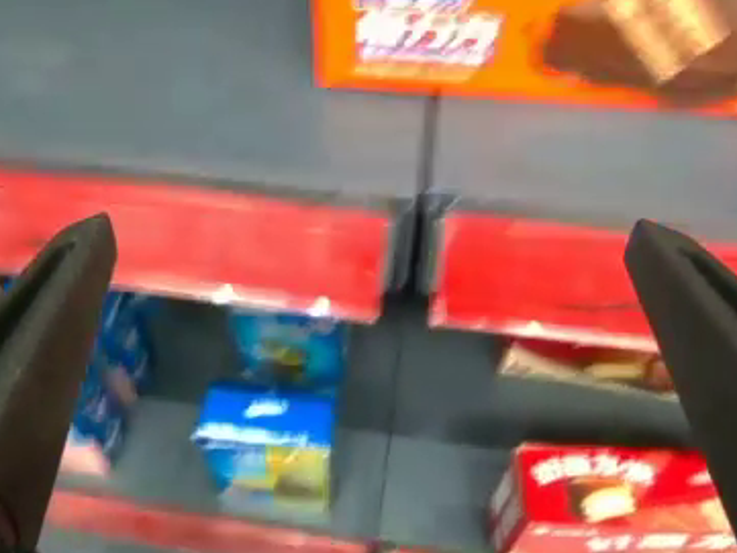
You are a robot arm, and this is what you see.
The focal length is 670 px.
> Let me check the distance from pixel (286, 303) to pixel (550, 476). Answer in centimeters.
30.3 centimeters
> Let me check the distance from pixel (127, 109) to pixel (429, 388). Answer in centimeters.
43.6 centimeters
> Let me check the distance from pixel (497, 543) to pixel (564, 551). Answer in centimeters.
5.9 centimeters
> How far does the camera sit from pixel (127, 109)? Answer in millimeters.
250 millimeters
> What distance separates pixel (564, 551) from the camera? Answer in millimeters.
492 millimeters
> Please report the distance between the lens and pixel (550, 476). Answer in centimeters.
47.4 centimeters
